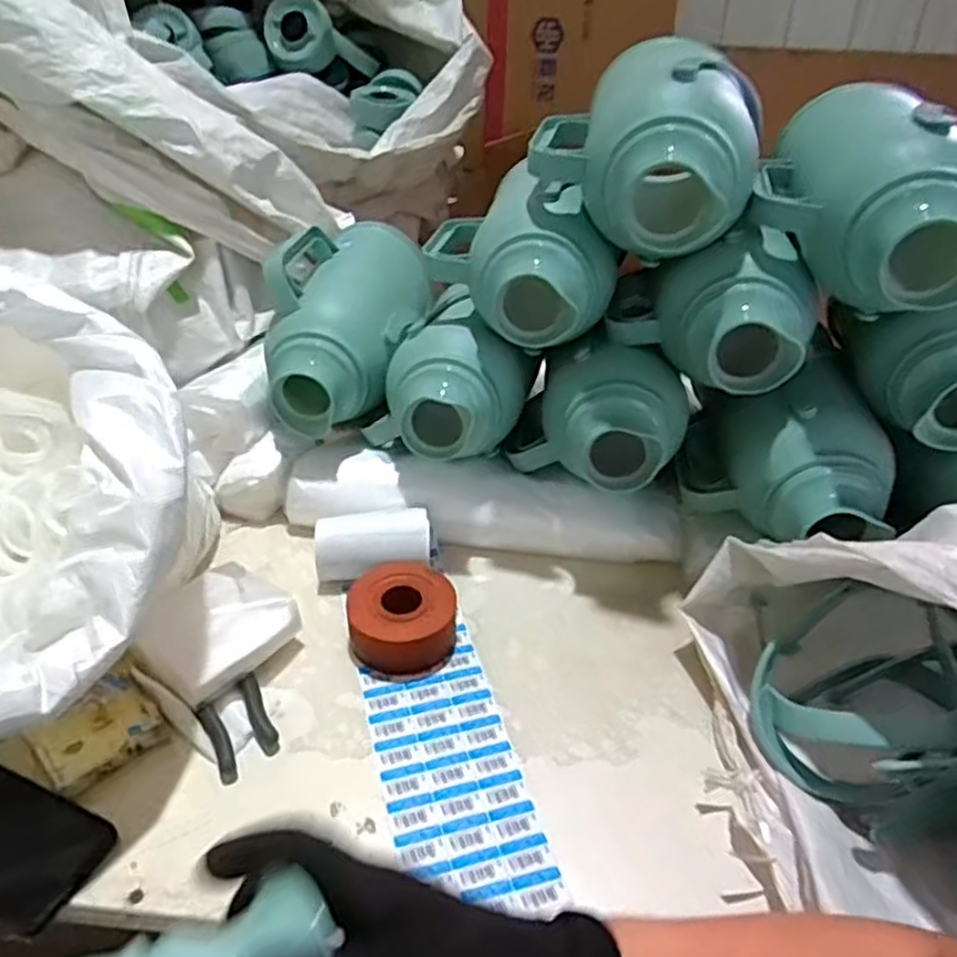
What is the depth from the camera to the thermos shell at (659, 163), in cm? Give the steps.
Edge pixels: (735, 66), (592, 224)
True size parallel to the image plane ≈ 19.4 cm
Apparent size = sqrt((735 - 592)^2 + (224 - 66)^2) = 213 px
Focal length ≈ 730 px
Distance = focal length * true size / apparent size = 730 * 19.4 / 213 = 66.5 cm
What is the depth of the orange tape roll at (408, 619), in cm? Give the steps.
Edge pixels: (401, 562), (401, 676)
True size parallel to the image plane ≈ 10.7 cm
Apparent size = 676 - 562 = 114 px
Distance = focal length * true size / apparent size = 730 * 10.7 / 114 = 68.5 cm
